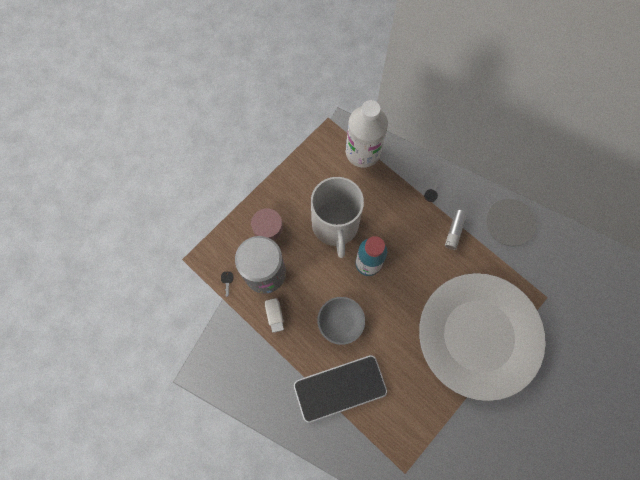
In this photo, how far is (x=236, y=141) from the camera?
170.7cm

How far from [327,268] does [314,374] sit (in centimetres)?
18.4

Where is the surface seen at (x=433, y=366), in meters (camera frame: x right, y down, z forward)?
(0.187, 0.209, 0.860)

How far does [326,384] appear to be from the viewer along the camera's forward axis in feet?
2.824

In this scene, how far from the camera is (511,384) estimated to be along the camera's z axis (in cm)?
85.5

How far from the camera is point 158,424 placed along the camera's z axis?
1461 millimetres

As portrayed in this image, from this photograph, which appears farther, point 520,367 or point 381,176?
point 381,176

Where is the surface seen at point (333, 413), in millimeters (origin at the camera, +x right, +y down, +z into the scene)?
(22, 282, 848)

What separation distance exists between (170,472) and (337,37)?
4.839 ft

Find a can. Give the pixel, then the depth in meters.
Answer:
(261, 264), 0.813 meters

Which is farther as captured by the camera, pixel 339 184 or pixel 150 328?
pixel 150 328

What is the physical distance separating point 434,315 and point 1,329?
1311mm

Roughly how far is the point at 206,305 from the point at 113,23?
3.511 feet

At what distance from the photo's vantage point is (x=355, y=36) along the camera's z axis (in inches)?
71.65

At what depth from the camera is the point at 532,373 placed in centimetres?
85.7

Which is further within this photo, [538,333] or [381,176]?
[381,176]

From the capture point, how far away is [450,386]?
85.0 centimetres

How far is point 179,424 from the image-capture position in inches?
57.52

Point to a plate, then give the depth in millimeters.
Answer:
(482, 337), 886 millimeters
